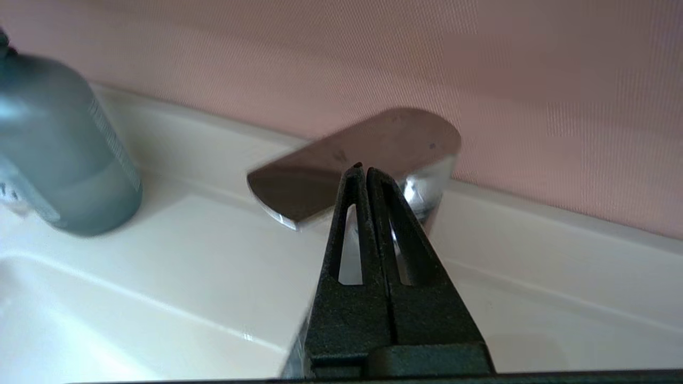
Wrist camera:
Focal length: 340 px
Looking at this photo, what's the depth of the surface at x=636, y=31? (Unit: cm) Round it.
15
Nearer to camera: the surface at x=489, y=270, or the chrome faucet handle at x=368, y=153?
chrome faucet handle at x=368, y=153
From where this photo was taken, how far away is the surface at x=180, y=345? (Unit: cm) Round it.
27
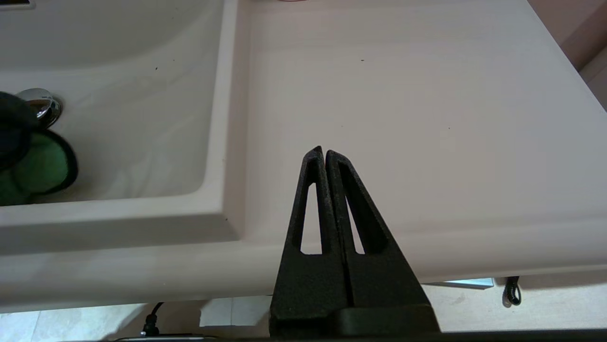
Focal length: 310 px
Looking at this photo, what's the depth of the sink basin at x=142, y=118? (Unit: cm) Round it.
37
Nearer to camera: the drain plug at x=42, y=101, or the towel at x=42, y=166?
towel
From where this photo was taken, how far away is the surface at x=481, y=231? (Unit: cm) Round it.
24
